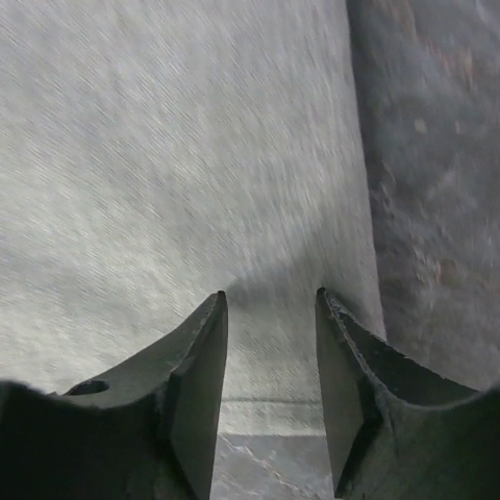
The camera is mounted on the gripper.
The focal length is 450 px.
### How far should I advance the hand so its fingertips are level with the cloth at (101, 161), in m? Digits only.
0.044

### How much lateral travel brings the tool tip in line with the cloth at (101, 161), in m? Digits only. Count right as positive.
-0.060

